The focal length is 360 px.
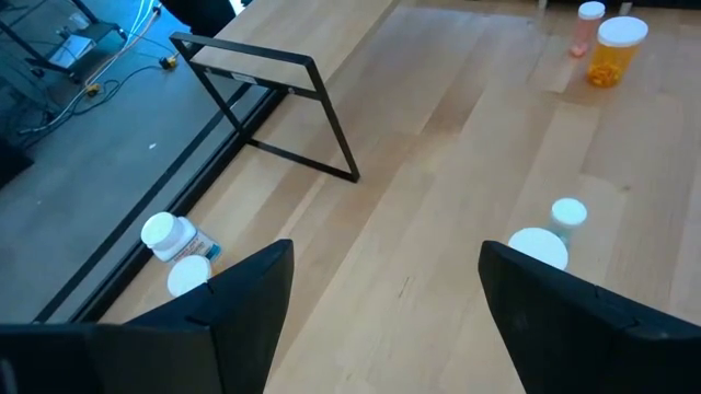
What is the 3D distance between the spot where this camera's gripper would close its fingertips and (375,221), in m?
0.305

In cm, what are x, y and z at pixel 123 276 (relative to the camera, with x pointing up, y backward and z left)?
(-9.7, -44.7, 29.3)

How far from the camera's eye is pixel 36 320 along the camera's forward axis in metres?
1.544

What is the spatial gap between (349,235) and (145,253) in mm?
275

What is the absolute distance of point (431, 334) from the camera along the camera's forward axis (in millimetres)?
335

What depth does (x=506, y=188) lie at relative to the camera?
1.294 ft

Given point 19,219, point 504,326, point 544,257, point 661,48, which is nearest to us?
point 504,326

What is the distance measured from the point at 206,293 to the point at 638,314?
0.080m

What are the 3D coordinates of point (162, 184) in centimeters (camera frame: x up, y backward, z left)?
(8.1, -181.4, 98.3)

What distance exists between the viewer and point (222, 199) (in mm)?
491

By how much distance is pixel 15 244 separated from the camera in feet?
6.075

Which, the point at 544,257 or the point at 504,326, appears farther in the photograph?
the point at 544,257

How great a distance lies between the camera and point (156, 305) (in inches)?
16.73

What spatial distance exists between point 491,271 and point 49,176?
275.2cm

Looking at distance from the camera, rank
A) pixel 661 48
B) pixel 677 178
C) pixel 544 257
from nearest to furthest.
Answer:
pixel 544 257
pixel 677 178
pixel 661 48

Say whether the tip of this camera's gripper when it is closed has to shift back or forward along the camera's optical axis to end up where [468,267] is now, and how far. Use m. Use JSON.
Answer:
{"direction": "forward", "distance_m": 0.249}

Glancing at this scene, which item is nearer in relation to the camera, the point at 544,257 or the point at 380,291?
the point at 544,257

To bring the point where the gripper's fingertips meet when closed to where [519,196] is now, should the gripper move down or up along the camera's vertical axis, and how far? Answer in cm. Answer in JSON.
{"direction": "up", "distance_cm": 2.3}

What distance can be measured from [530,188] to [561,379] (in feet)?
1.167

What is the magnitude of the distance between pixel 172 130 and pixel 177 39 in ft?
6.143

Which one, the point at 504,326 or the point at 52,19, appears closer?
the point at 504,326

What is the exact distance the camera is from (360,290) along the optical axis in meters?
0.374

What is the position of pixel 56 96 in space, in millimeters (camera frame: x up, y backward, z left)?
(779, -2640, 2238)

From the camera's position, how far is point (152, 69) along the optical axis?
2.494 m

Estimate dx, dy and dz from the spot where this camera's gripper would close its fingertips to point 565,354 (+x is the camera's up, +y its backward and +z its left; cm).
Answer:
(-1.1, 4.1, -3.1)

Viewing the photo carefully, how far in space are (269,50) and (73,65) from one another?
3.273 m

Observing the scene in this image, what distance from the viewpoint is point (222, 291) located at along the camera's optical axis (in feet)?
0.238
